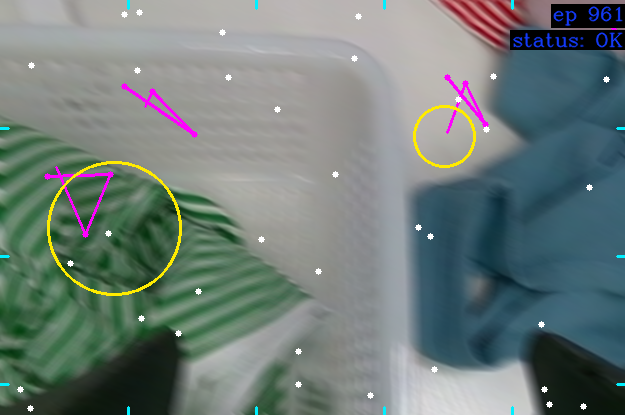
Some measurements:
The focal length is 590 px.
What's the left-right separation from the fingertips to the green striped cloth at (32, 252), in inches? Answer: 5.6 in left
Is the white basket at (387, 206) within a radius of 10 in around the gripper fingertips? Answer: yes
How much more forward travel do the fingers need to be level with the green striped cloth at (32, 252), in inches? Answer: 3.4 in
